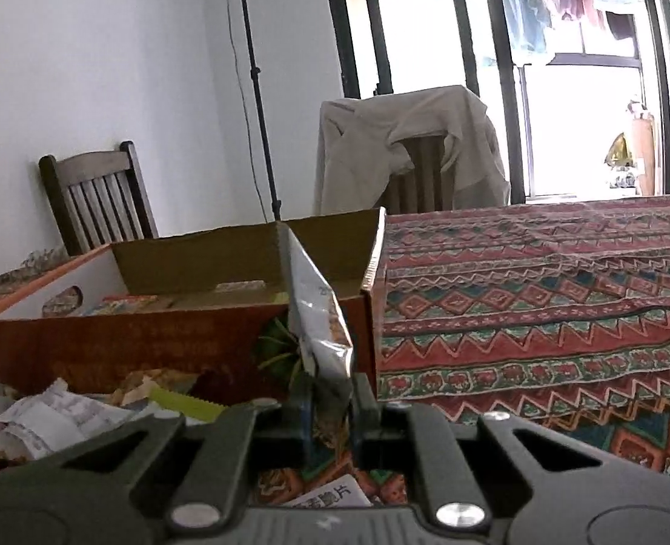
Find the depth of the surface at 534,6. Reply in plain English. In camera coordinates, the surface at 534,6 has a depth of 206.3 cm.
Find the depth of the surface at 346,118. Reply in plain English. In camera coordinates, the surface at 346,118 has a depth of 121.7 cm.
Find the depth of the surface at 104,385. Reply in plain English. In camera coordinates, the surface at 104,385 has a depth of 27.8 cm.
